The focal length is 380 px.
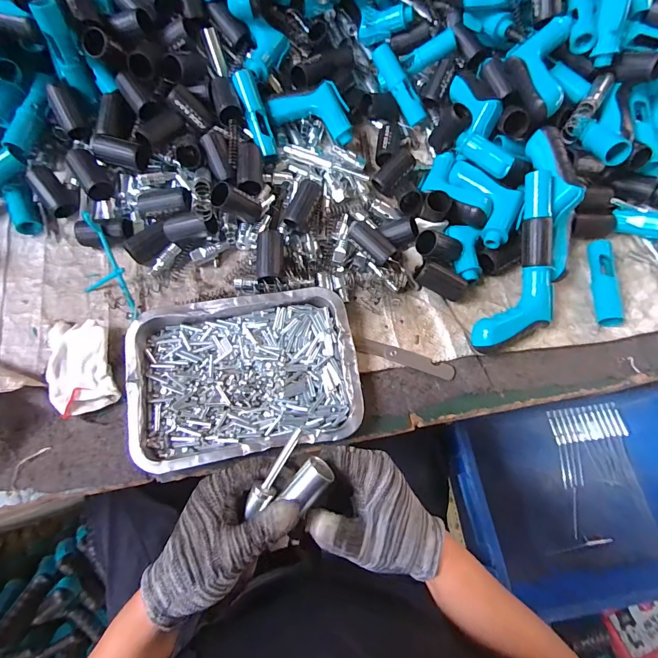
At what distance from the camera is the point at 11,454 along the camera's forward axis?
410 mm

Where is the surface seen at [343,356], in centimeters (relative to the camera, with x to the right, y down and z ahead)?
(1.8, 3.3, 45.7)

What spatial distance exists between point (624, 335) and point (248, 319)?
491 mm

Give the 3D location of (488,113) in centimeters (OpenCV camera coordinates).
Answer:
(22.2, -30.1, 52.9)

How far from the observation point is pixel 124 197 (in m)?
0.515

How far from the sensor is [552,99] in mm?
483

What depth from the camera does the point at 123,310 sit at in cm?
49.1

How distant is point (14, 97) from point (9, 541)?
880mm

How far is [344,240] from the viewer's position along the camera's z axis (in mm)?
505

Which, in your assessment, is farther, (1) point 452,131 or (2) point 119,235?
(1) point 452,131

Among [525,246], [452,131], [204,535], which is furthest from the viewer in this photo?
[452,131]

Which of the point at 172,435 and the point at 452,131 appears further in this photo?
the point at 452,131

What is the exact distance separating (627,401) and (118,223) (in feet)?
3.022

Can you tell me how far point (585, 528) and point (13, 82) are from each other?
3.807ft

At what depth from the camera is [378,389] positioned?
469 mm

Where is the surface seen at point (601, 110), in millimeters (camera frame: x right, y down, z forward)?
(375, -300, 521)

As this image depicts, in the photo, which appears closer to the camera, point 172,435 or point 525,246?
point 172,435

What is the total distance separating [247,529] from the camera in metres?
0.269

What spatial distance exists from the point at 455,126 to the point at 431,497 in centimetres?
56.9

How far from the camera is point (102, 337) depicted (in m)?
0.439

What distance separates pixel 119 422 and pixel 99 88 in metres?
0.460

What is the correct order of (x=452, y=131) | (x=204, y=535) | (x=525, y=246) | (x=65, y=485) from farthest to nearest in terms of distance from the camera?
(x=452, y=131) → (x=525, y=246) → (x=65, y=485) → (x=204, y=535)

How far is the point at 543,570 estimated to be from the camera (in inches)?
24.11
